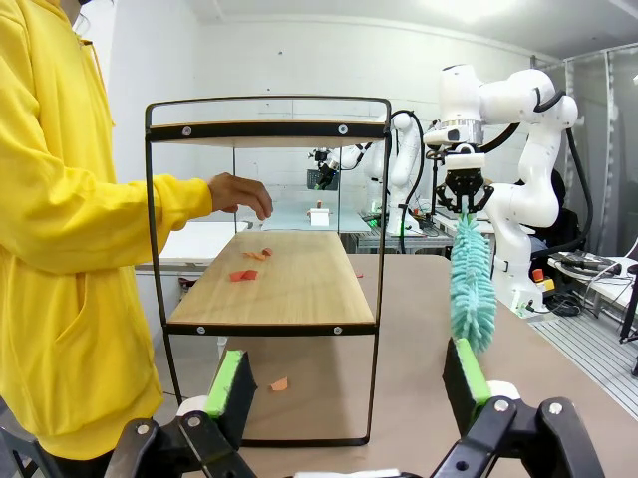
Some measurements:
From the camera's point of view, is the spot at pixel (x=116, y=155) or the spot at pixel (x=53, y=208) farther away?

spot at pixel (x=116, y=155)

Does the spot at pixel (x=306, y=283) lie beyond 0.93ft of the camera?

Yep

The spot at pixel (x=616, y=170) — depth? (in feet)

7.8

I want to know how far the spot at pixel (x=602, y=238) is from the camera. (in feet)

8.6

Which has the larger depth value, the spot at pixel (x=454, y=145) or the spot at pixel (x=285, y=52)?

spot at pixel (x=285, y=52)

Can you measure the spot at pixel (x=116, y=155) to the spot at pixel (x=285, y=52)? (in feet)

7.4

